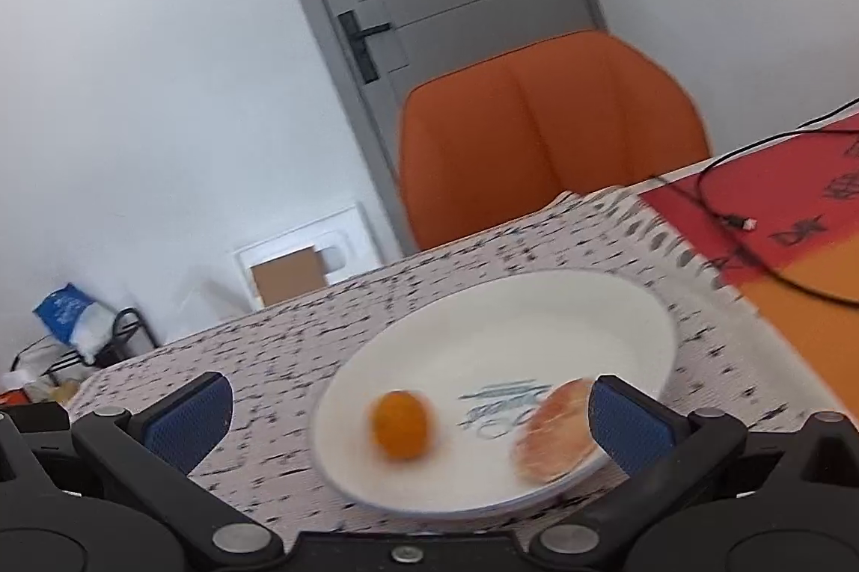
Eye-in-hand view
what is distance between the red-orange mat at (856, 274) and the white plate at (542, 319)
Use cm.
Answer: 22.1 cm.
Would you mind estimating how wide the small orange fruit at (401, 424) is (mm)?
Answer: 35 mm.
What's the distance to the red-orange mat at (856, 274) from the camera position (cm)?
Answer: 27.8 cm.
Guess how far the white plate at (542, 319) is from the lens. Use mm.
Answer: 352 mm.
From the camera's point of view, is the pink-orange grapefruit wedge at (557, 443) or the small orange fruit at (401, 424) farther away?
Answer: The small orange fruit.
